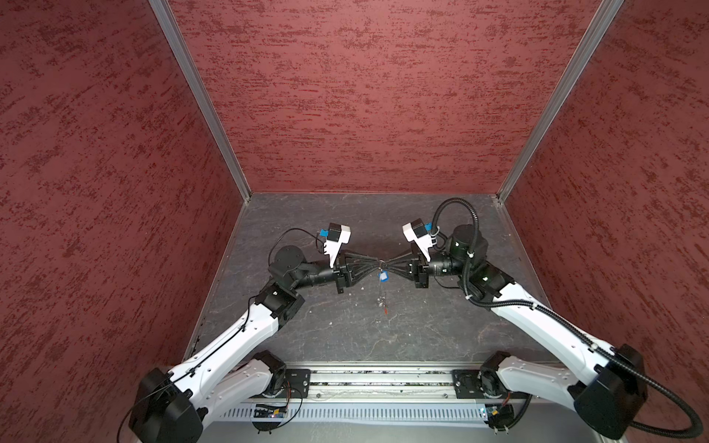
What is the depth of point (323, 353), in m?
0.811
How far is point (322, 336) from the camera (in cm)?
84.4
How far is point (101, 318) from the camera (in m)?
0.575
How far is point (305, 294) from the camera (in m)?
0.932
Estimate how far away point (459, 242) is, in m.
0.550
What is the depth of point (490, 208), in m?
1.204
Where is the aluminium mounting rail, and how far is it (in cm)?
(332, 383), 77.1 cm
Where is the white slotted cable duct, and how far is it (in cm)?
(302, 414), 71.4 cm
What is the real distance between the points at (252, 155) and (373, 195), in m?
0.545
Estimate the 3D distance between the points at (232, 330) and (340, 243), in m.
0.259
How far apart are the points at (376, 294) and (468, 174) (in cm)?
67.7
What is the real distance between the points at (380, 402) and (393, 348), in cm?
14.5
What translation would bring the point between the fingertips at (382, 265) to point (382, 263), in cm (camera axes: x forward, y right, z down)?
-0.6, 0.1, -0.5
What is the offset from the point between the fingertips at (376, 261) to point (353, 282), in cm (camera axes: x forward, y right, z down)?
-1.8, -5.2, 4.5
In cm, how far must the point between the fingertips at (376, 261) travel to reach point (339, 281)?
10.2
